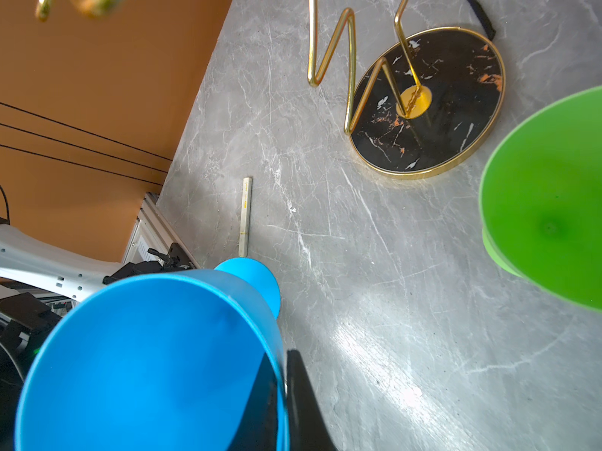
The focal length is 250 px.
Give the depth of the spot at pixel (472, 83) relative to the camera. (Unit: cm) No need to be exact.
From where the picture was taken, the spot at pixel (472, 83) is about 26 cm away.

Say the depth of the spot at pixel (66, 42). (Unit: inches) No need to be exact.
From where the picture was taken, the spot at pixel (66, 42) is about 17 in away.

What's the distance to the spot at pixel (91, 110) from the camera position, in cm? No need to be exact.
The camera sees the spot at pixel (91, 110) at a depth of 51 cm.

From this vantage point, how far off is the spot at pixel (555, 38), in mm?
The spot at pixel (555, 38) appears at a camera distance of 247 mm.

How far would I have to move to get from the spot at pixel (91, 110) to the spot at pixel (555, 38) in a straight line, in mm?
The segment joining the spot at pixel (91, 110) and the spot at pixel (555, 38) has a length of 731 mm.

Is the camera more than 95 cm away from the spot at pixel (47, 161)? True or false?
false

